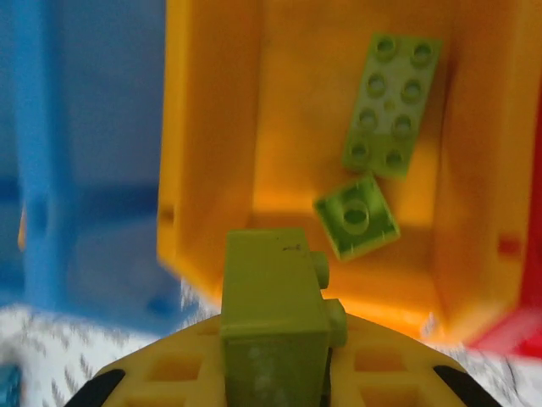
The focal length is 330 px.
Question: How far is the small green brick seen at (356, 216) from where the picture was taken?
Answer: 15.9 centimeters

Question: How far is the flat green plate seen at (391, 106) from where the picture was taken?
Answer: 15.2 centimeters

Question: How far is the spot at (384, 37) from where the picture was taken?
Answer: 14.9 centimeters

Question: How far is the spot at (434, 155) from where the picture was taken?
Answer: 16.6 centimeters

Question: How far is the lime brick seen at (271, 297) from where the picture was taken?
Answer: 6.4 centimeters

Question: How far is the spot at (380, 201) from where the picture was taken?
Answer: 15.5 centimeters

